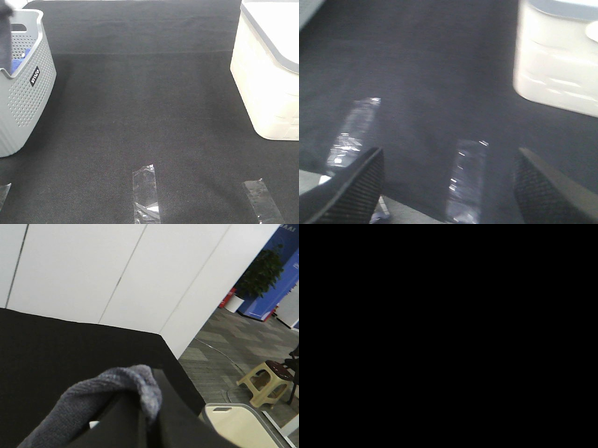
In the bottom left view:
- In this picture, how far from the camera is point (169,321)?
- 1.41 m
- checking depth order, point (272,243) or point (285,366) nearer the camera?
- Point (285,366)
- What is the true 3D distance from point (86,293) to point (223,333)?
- 3.42 m
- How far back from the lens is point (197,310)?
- 1.47 m
